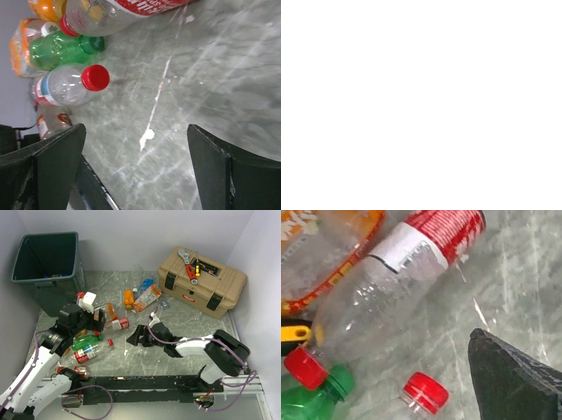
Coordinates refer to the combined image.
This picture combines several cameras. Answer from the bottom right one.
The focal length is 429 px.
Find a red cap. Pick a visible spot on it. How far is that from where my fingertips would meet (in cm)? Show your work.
Where the fingertips would meet: at (345, 335), depth ≈ 14.9 cm
Red cap: at (426, 391), depth ≈ 30.9 cm
Ahead = object depth - fingertip depth = 30.9 - 14.9 = 16.0 cm
Right of the fingertips ≈ 5.2 cm
Down from the fingertips ≈ 6.0 cm
Distance = √(ahead² + right² + down²) = √(16.0² + 5.2² + 6.0²) = 17.9 cm
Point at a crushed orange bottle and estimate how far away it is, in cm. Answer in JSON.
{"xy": [281, 234], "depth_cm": 33.3}
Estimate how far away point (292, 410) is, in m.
0.309
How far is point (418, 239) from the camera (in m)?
0.309
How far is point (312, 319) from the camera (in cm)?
34.4
